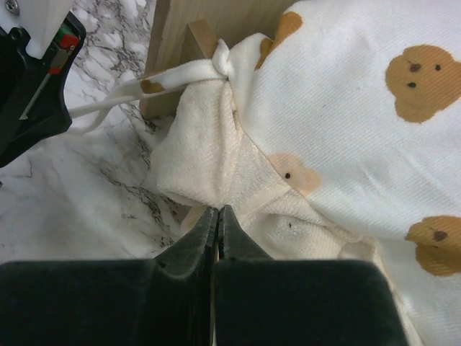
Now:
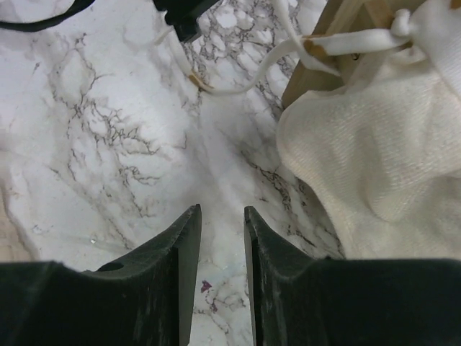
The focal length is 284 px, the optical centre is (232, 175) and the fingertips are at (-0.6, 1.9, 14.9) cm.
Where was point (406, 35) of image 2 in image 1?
[225, 74]
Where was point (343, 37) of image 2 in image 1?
[175, 71]
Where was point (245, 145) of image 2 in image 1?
[104, 162]
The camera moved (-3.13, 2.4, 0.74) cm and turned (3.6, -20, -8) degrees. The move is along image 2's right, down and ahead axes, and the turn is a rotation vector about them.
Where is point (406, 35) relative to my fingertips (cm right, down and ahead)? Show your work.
In image 1: (225, 74)
Lens distortion: small
With the camera's turn undone = (225, 74) rotated by (-3.6, 20, 8) degrees = (340, 95)
Disparity in x = 340 - 406 = -66 px
Pixels from centre = 340 - 232 = 108 px
Depth = (focal length * move right - pixels from centre * move ahead) / disparity = (284 * (-3.13) - 108 * 0.74) / (-66) = (-888.92 - 79.92) / (-66) = -968.84 / (-66) = 14.7 cm
Right of the camera ~ 9.2 cm
Down from the camera ~ -7.3 cm
From the fingertips = (right, down, depth) - fingertips = (9.2, -7.3, 14.7) - (-0.6, 1.9, 14.9) = (9.8, -9.2, -0.2) cm
Between the fingers? no
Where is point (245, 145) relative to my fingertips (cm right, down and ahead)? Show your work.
In image 1: (104, 162)
Lens distortion: small
With the camera's turn undone = (104, 162) rotated by (-3.6, 20, 8) degrees = (212, 171)
Disparity in x = 212 - 245 = -33 px
Pixels from centre = 212 - 232 = -20 px
Depth = (focal length * move right - pixels from centre * move ahead) / disparity = (284 * (-3.13) - (-20) * 0.74) / (-33) = (-888.92 - (-14.8)) / (-33) = -874.12 / (-33) = 26.5 cm
Right of the camera = (x - centre x) * depth / focal length = (245 - 232) * 26.5 / 284 = 1.2 cm
Down from the camera = (y - centre y) * depth / focal length = (145 - 175) * 26.5 / 284 = -2.8 cm
From the fingertips = (right, down, depth) - fingertips = (1.2, -2.8, 26.5) - (-0.6, 1.9, 14.9) = (1.8, -4.7, 11.6) cm
Between the fingers? no
